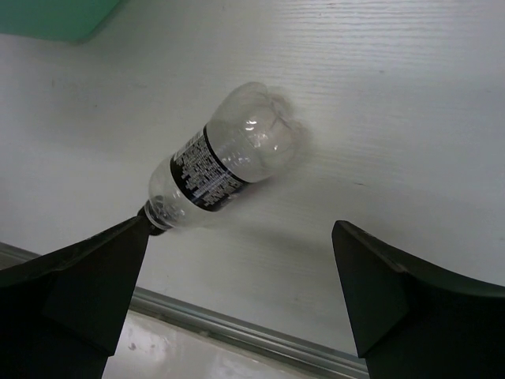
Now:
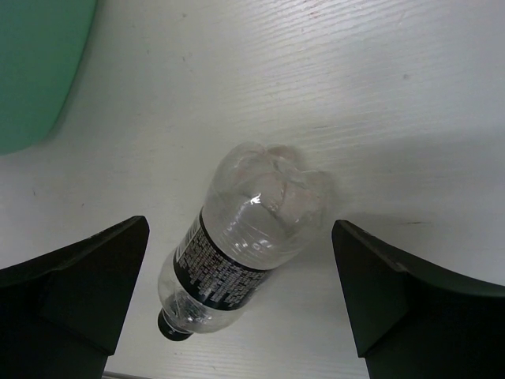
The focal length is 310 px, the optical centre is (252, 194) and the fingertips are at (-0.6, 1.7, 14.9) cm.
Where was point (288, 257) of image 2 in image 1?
[262, 176]
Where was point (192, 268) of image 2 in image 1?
[187, 165]
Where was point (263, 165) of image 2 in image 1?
[263, 101]
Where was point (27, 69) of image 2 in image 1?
out of view
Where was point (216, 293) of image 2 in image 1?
[199, 189]
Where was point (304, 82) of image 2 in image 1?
[309, 54]
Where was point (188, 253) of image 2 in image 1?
[187, 153]
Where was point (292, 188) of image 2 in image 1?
[279, 124]
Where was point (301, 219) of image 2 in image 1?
[279, 148]
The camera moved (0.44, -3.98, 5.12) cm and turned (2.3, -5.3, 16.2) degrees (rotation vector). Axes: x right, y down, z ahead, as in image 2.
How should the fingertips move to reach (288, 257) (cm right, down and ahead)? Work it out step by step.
In image 1: (262, 176)
Lens distortion: small
Corrected for the turn = (262, 176) rotated by (-2.3, 5.3, -16.2) degrees = (287, 182)
Disparity in y = 182 - 257 = -75 px
Pixels from centre = 182 - 194 = -12 px
Depth = (focal length × move down - pixels from centre × move ahead) / disparity = (310 × (-3.98) - (-12) × 5.12) / (-75) = (-1233.8 - (-61.44)) / (-75) = -1172.36 / (-75) = 15.6 cm
Right of the camera = (x - centre x) × depth / focal length = (288 - 252) × 15.6 / 310 = 1.8 cm
Down from the camera = (y - centre y) × depth / focal length = (257 - 194) × 15.6 / 310 = 3.2 cm
Offset = (right, down, depth) - fingertips = (1.8, 3.2, 15.6) - (-0.6, 1.7, 14.9) = (2.4, 1.5, 0.7) cm
Between the fingers? maybe
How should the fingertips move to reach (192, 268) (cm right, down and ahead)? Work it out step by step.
In image 1: (187, 165)
Lens distortion: small
Corrected for the turn = (187, 165) rotated by (-2.3, 5.3, -16.2) degrees = (213, 193)
Disparity in y = 193 - 268 = -75 px
Pixels from centre = 193 - 194 = -1 px
Depth = (focal length × move down - pixels from centre × move ahead) / disparity = (310 × (-3.98) - (-1) × 5.12) / (-75) = (-1233.8 - (-5.12)) / (-75) = -1228.68 / (-75) = 16.4 cm
Right of the camera = (x - centre x) × depth / focal length = (192 - 252) × 16.4 / 310 = -3.2 cm
Down from the camera = (y - centre y) × depth / focal length = (268 - 194) × 16.4 / 310 = 3.9 cm
Offset = (right, down, depth) - fingertips = (-3.2, 3.9, 16.4) - (-0.6, 1.7, 14.9) = (-2.6, 2.2, 1.5) cm
Between the fingers? no
